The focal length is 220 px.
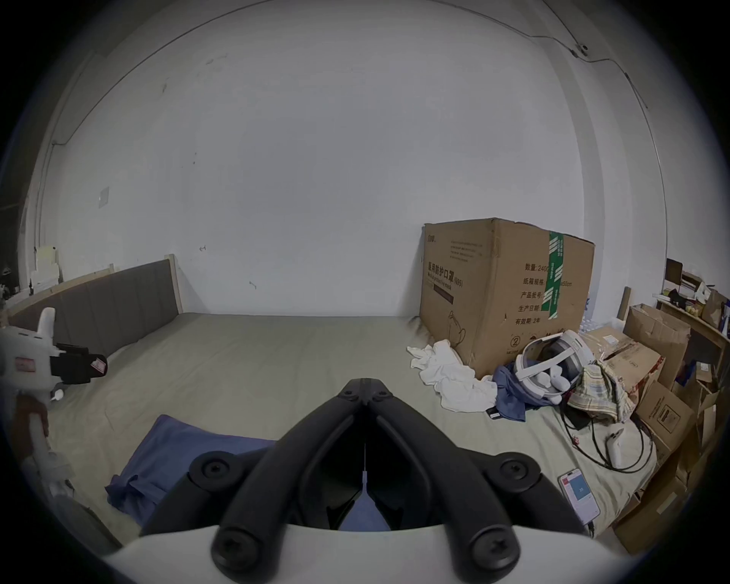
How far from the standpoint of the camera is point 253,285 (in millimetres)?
1103

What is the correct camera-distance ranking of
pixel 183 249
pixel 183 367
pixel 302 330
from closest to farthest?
1. pixel 183 367
2. pixel 302 330
3. pixel 183 249

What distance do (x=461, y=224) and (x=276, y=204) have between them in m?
0.882

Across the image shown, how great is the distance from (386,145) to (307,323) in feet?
3.254

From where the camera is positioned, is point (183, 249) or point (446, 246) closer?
point (446, 246)

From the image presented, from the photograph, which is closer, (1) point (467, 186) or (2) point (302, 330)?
(2) point (302, 330)

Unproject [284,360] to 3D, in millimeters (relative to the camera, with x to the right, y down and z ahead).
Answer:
(-282, 236, 701)

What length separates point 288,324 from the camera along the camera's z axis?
1015 millimetres

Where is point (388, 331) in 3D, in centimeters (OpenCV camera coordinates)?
(10.8, 17.5, 96.7)

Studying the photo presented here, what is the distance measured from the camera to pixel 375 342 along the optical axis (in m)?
0.865

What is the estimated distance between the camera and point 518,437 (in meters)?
0.352

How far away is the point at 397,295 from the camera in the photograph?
45.62 inches

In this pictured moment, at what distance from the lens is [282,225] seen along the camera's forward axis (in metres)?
1.032

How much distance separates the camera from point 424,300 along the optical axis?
3.547ft

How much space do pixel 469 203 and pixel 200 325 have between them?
5.259 feet

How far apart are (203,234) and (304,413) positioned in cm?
115.1

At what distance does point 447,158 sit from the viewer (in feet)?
3.189

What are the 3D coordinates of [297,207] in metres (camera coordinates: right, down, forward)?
(-0.343, -0.434, 1.014)

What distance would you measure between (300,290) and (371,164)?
75.6cm

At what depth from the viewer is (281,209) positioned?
3.316 feet

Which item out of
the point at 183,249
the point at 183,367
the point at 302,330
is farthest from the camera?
the point at 183,249

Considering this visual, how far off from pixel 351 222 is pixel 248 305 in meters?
0.738

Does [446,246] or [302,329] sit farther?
[302,329]
